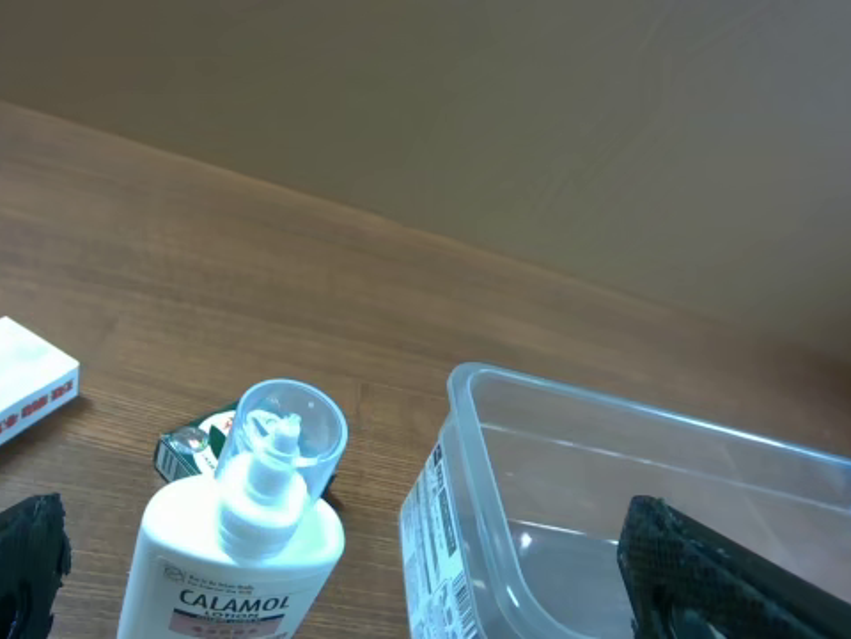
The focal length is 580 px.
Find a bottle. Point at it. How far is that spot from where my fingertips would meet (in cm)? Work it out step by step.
Where the fingertips would meet: at (343, 524), depth ≈ 9.5 cm
Bottle: at (242, 540), depth ≈ 15.3 cm
Ahead = object depth - fingertip depth = 15.3 - 9.5 = 5.8 cm
Right of the fingertips ≈ -2.8 cm
Down from the fingertips ≈ 2.5 cm
Straight-line distance = √(ahead² + right² + down²) = √(5.8² + (-2.8)² + 2.5²) = 6.9 cm
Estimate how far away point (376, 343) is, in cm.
43.7
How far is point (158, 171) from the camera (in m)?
0.542
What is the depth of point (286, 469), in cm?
15.0
